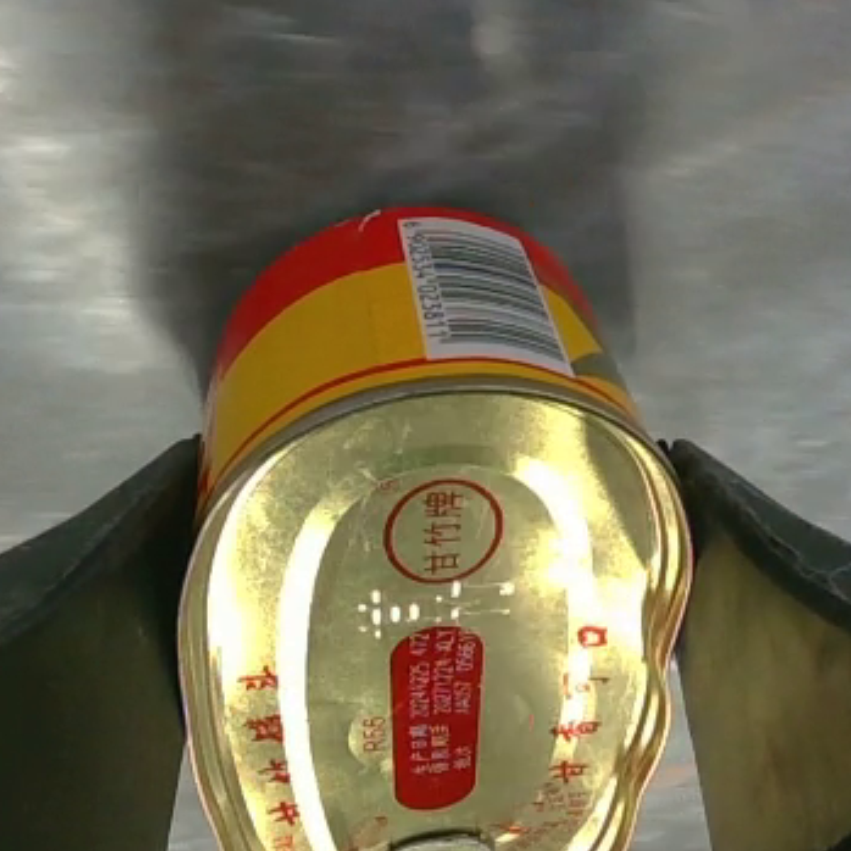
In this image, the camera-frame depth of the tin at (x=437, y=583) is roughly 4 inches.
